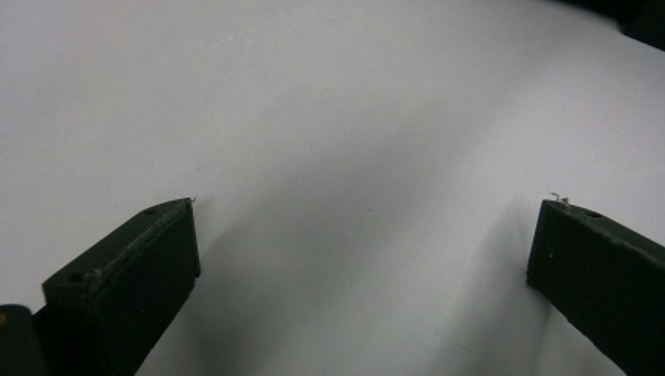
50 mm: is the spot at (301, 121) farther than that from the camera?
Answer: Yes
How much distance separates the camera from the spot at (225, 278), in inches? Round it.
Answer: Depth: 4 in.
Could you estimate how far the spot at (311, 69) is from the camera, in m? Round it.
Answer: That's 0.14 m.
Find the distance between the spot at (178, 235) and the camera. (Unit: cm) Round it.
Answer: It's roughly 8 cm from the lens.
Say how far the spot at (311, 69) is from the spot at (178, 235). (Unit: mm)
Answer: About 87 mm apart.
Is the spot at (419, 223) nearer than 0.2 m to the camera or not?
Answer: Yes
